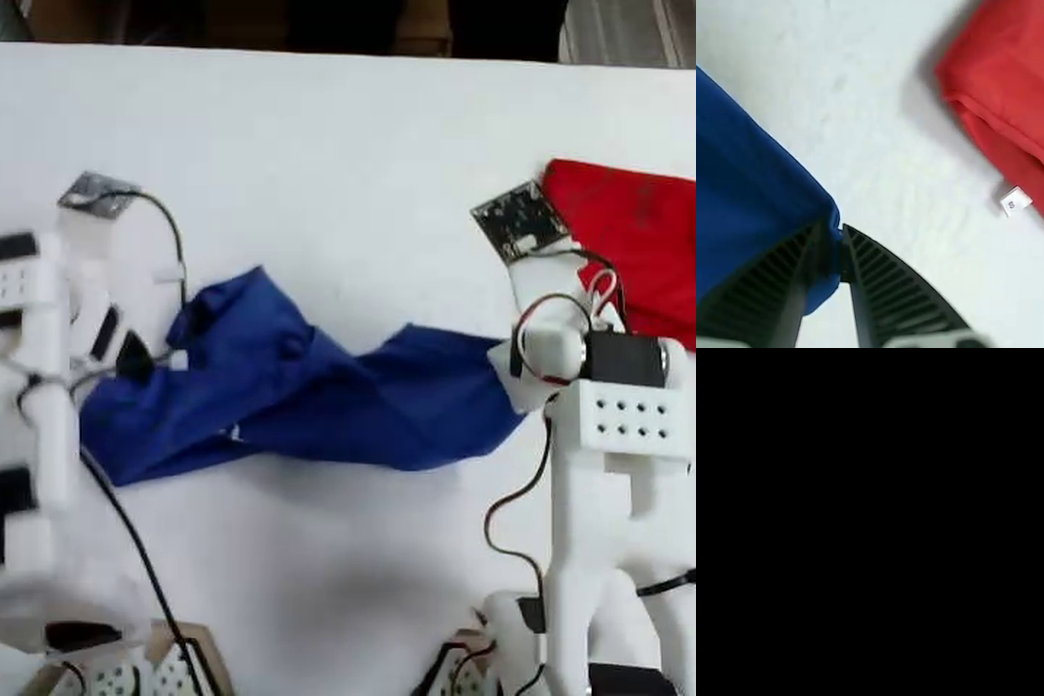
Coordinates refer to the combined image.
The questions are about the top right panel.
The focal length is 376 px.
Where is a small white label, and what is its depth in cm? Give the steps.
Position in the image: (1015, 201)
Edges: (1008, 192), (1020, 209)
Span in pixels = √((1020 − 1008)² + (209 − 192)²) = 21 px
Real span ≈ 1.3 cm
Distance from the camera = focal length × real span / span in pixels = 376 × 1.3 / 21 = 23.3 cm
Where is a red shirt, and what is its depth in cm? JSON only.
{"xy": [1035, 88], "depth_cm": 19.9}
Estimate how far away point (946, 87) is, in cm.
19.7
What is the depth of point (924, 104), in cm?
21.5
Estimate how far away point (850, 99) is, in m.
0.208
